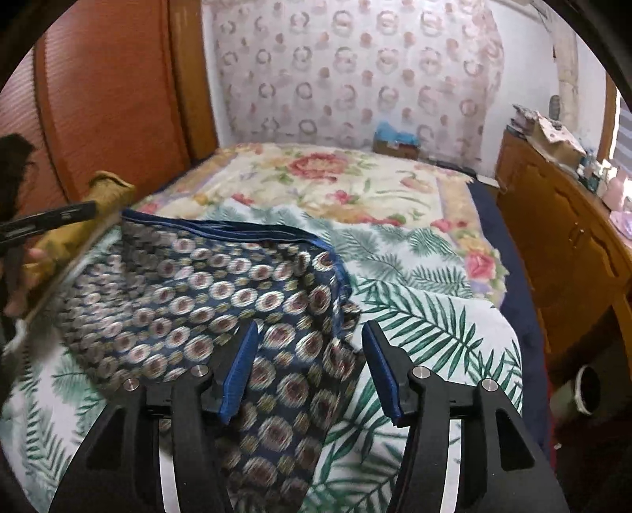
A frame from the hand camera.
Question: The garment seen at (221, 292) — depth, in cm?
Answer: About 17.1 cm

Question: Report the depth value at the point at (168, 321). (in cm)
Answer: About 15.8 cm

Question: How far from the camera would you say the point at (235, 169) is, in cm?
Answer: About 101.6 cm

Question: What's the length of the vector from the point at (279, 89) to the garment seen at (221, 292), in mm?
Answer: About 1918 mm

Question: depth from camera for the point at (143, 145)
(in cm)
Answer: About 81.1 cm

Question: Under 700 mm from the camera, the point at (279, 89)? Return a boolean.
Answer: False

